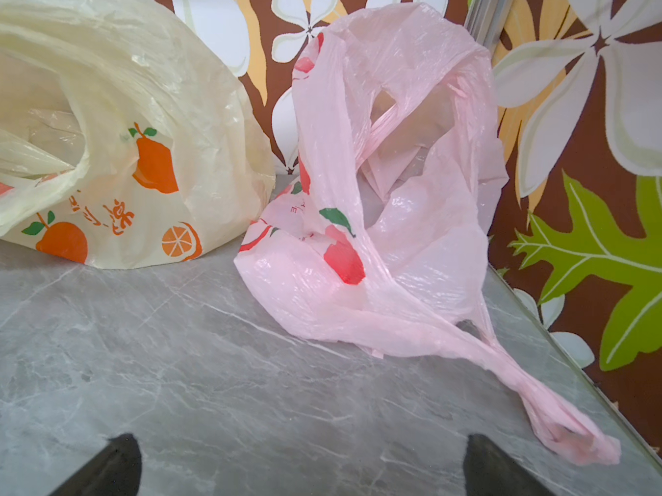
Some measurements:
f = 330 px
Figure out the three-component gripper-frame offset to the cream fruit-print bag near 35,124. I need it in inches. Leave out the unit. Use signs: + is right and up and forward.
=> -11.7, 2.1, 13.0
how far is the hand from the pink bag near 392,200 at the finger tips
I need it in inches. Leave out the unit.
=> 10.4
